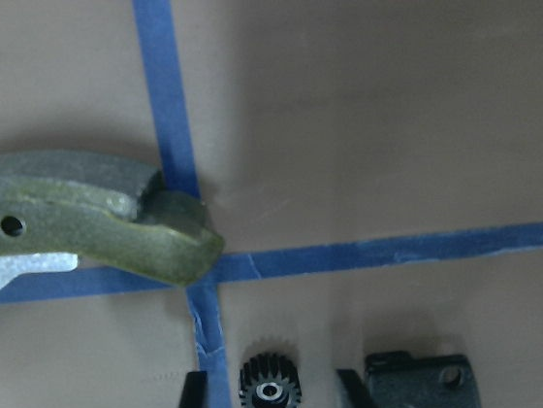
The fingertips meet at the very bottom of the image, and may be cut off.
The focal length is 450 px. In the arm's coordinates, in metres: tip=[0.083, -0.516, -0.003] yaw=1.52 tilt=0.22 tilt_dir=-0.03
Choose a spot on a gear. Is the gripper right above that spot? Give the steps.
Gear: pixel (270, 391)
Going straight down, the gripper lands at: (270, 396)
Offset right in the image ~ 0.000 m
Offset up in the image ~ 0.002 m
Image right, in the arm's axes = (cos(yaw), sin(yaw)) = (cos(1.52), sin(1.52)) = (0.051, 0.999)
Image up, in the arm's axes = (-sin(yaw), cos(yaw)) = (-0.999, 0.051)
Move = offset right * image right + offset up * image up = 0.000 * (0.051, 0.999) + 0.002 * (-0.999, 0.051) = (-0.002, 0.000) m
New position = tip + move = (0.083, -0.516) + (-0.002, 0.000) = (0.081, -0.516) m
Length of the move = sqrt((-0.002)**2 + 0.000**2) = 0.002 m
Lined up (within 0.02 m)? 0.002 < 0.02, so yes
